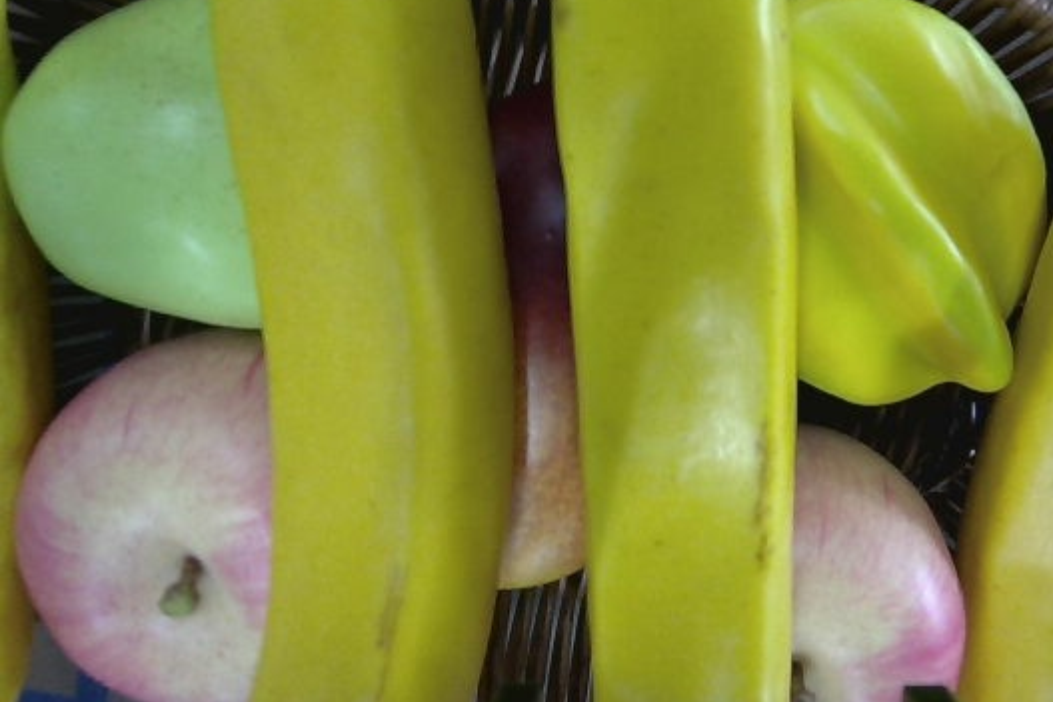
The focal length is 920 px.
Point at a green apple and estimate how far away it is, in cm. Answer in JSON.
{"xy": [116, 155], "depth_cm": 16.2}
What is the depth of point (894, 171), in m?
0.159
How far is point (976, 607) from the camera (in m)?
0.204
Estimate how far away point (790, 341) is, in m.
0.149
